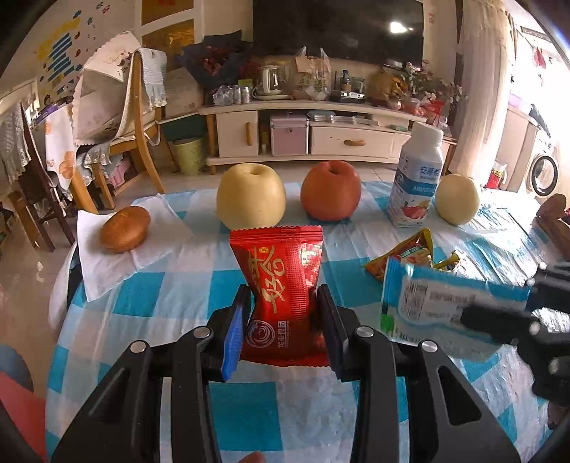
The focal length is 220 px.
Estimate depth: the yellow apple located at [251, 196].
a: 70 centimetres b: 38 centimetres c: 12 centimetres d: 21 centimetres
d

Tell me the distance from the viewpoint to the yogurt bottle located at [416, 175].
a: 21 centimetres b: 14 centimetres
a

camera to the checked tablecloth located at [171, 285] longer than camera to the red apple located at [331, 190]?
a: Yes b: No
b

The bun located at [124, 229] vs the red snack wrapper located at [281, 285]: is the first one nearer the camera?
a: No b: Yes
a

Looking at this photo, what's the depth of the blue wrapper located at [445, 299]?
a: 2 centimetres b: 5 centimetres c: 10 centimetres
c

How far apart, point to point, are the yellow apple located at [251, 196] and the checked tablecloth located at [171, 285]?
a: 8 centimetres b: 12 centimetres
b

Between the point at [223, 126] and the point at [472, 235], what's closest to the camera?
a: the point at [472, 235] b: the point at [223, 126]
a

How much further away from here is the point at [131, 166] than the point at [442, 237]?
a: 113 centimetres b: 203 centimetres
a

